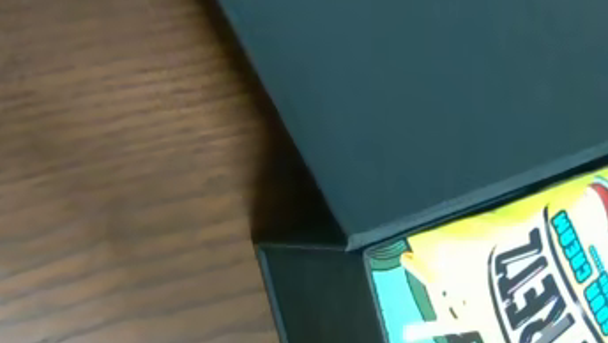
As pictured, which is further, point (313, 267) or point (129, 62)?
point (129, 62)

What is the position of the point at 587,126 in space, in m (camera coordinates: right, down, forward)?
(0.113, -0.018, 0.239)

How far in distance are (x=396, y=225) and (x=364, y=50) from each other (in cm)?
7.3

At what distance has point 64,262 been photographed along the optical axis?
0.216m

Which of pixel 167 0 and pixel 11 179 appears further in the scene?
pixel 167 0

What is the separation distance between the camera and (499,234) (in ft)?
0.675

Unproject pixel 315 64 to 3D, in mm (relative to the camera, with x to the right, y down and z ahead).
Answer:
(4, -39, 214)

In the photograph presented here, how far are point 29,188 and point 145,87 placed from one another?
0.062 metres

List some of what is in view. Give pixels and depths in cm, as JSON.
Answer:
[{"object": "yellow packet", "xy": [541, 312], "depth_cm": 21.0}]

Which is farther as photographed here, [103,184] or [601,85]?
[601,85]

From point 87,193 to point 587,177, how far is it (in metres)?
0.193

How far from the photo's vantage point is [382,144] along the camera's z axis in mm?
204

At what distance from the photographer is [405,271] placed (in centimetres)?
19.1

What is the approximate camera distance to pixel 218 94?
0.252 meters

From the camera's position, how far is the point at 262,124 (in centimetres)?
26.0

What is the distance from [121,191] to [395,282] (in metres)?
0.115

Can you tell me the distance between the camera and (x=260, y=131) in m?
0.260

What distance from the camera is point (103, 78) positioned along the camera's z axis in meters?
0.229
